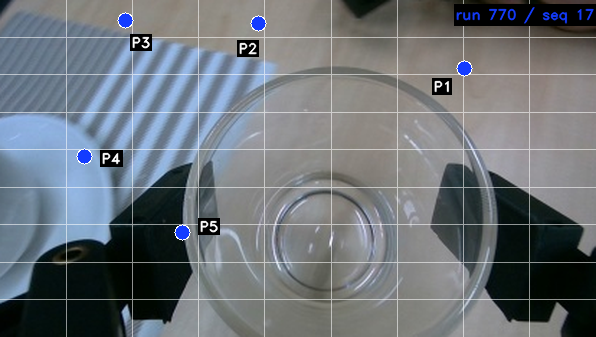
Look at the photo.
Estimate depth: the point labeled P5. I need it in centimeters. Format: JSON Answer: {"result_cm": 8.1}
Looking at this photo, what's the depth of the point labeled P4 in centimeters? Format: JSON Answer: {"result_cm": 24.1}
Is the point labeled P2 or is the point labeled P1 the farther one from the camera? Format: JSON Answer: {"result": "point labeled P2"}
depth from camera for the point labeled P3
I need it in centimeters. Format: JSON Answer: {"result_cm": 30.7}
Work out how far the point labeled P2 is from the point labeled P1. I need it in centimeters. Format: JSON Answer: {"result_cm": 17.8}
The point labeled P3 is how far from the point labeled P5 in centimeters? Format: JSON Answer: {"result_cm": 31.2}
